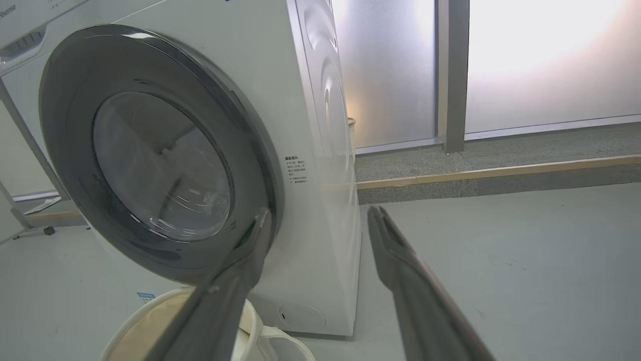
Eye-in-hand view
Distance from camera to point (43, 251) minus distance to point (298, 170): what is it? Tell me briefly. by 967 mm
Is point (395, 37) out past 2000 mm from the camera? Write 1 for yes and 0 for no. 0
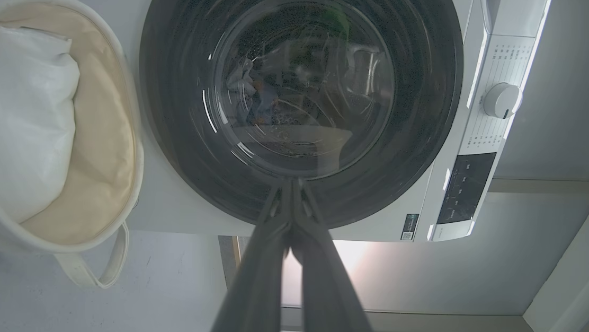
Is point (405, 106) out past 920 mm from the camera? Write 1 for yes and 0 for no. 0
